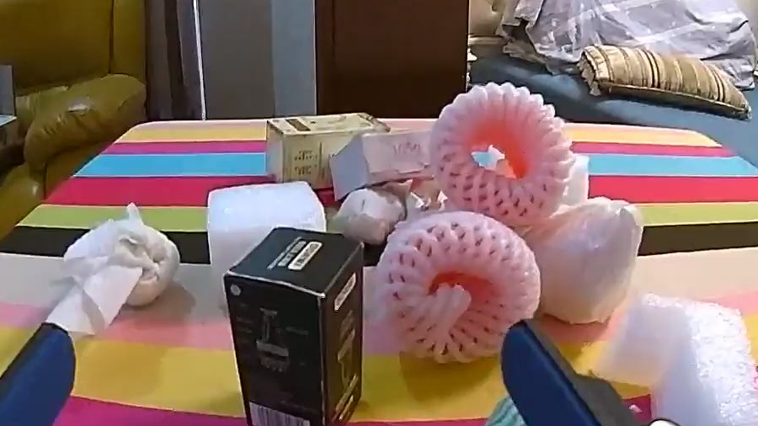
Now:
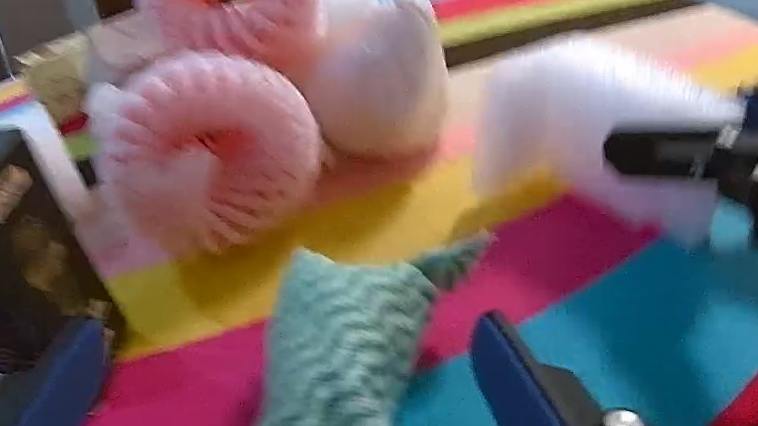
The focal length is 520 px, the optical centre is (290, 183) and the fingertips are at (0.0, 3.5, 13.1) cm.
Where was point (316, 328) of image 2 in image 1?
out of view
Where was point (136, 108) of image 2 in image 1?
[425, 242]
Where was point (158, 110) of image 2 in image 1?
[443, 252]
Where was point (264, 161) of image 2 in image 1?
[498, 308]
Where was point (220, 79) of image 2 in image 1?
[493, 244]
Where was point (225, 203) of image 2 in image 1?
[461, 330]
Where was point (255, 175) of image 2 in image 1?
[489, 316]
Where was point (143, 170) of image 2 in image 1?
[417, 292]
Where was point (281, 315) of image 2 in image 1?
[499, 425]
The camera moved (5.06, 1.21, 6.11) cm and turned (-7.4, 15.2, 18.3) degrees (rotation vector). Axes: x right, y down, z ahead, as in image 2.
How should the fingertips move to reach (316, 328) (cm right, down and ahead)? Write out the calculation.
In image 1: out of view, so can't triangulate
Estimated depth: about 11.0 cm
Right of the camera = (x - centre x) * depth / focal length = (316 - 290) * 11.0 / 520 = 0.6 cm
Down from the camera = (y - centre y) * depth / focal length = (328 - 183) * 11.0 / 520 = 3.1 cm
Offset = (right, down, depth) - fingertips = (0.6, 3.1, 11.0) - (0.0, 3.5, 13.1) = (0.6, -0.4, -2.1) cm
Is that point where the fingertips would close? yes
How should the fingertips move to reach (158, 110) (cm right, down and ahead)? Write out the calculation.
In image 1: (443, 252)
Lens distortion: small
Corrected for the turn = (443, 252) rotated by (7.4, -15.2, -18.3) degrees = (305, 156)
Parallax in x = 305 - 158 = 147 px
Pixels from centre = 305 - 290 = 15 px
Depth = (focal length * move right - pixels from centre * move ahead) / parallax = (520 * 5.06 - 15 * 6.11) / 147 = (2631.2 - 91.65) / 147 = 2539.55 / 147 = 17.3 cm
Right of the camera = (x - centre x) * depth / focal length = (158 - 290) * 17.3 / 520 = -4.4 cm
Down from the camera = (y - centre y) * depth / focal length = (110 - 183) * 17.3 / 520 = -2.4 cm
Offset = (right, down, depth) - fingertips = (-4.4, -2.4, 17.3) - (0.0, 3.5, 13.1) = (-4.4, -5.9, 4.2) cm
Is that point where the fingertips would close? no
